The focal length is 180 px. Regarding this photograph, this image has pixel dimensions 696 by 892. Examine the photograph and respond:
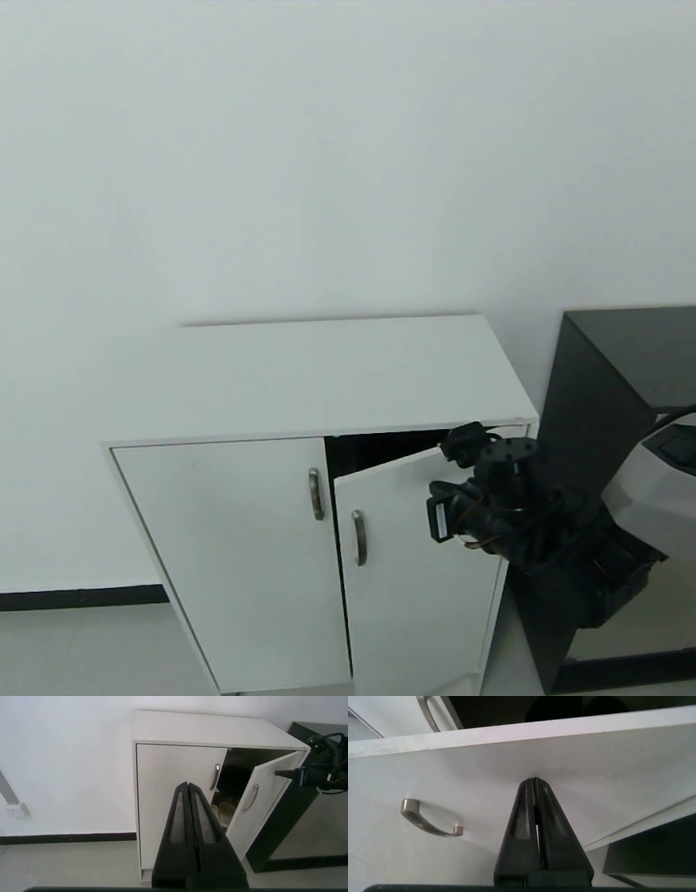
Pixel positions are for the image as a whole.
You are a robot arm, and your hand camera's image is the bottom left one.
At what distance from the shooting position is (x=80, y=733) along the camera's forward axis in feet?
1.683

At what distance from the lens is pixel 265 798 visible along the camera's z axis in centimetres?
44.4

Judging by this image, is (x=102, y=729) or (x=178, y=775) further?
(x=102, y=729)

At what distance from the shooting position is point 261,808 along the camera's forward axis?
1.538 ft

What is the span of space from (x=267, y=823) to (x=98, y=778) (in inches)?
25.30

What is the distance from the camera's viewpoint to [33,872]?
680 millimetres

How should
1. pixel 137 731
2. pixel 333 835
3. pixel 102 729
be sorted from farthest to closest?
pixel 333 835 > pixel 102 729 > pixel 137 731

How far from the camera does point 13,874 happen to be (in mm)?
672

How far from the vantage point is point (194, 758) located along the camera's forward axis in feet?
1.185

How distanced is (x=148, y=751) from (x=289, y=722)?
50.9 centimetres

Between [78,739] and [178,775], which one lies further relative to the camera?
[78,739]

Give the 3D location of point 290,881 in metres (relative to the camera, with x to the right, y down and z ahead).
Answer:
(0.506, 0.373, 0.766)

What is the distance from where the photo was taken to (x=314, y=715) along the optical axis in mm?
571

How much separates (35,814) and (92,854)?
263 millimetres

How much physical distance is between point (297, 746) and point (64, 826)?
81.7 cm

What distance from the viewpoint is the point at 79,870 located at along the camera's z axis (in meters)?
0.703

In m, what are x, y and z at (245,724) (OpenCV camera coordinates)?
(0.196, -0.193, 0.484)
